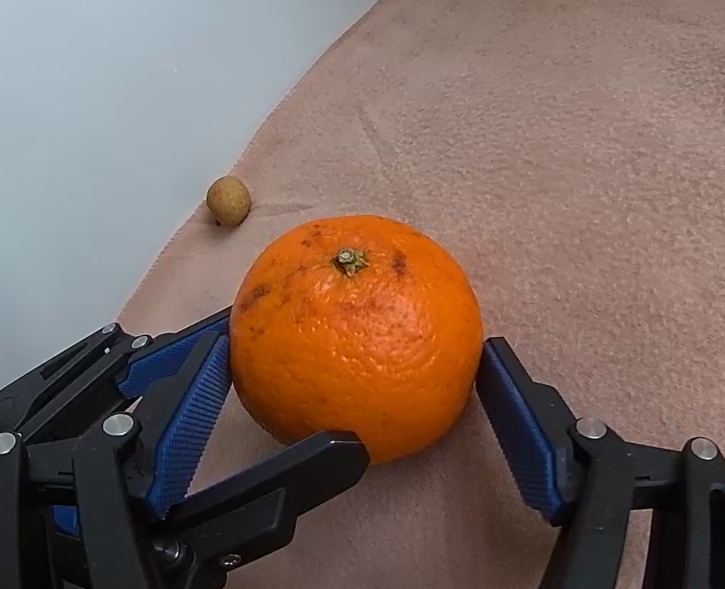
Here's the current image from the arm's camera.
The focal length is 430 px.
**Quick sanity check: the orange at pixel (355, 337) more than 24 centimeters out from the camera?**
no

**What's the distance from my viewpoint to the surface at (529, 146) (centimeters)?**
15 centimeters

**Can you tell me which is farther away, the surface at (23, 39) or the surface at (687, 447)?**
the surface at (23, 39)

